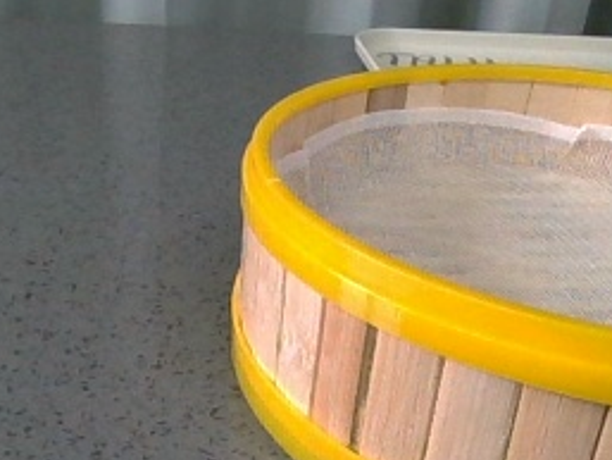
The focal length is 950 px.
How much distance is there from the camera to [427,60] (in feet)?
2.283

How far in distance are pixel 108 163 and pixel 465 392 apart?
280mm

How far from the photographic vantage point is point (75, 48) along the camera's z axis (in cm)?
64.8

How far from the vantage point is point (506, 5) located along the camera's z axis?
756 millimetres

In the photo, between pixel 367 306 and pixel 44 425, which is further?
pixel 44 425

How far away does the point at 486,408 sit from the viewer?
206 millimetres

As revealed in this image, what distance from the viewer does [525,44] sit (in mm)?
727

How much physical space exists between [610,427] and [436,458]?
0.039 metres

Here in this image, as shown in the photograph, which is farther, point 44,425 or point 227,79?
point 227,79

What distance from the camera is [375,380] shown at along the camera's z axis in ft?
0.728

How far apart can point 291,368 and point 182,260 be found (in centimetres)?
12.2

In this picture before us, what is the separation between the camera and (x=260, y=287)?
0.260 metres

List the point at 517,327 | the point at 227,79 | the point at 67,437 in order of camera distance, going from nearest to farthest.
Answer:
the point at 517,327 → the point at 67,437 → the point at 227,79

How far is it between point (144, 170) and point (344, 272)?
9.41 inches

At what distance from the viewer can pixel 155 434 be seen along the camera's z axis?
0.839 ft

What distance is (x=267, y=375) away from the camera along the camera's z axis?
259mm

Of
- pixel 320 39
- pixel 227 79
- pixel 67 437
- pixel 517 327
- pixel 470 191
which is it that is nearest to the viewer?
pixel 517 327

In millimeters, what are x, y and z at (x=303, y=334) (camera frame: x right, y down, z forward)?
(-1, 26, 238)

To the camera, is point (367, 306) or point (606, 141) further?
point (606, 141)

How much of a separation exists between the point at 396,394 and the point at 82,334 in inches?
4.95

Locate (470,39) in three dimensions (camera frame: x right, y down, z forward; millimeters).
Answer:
(117, -135, 726)

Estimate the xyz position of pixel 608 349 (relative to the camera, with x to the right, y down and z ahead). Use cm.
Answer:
(6.0, 2.4, 19.5)

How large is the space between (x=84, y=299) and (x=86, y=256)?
0.111 feet
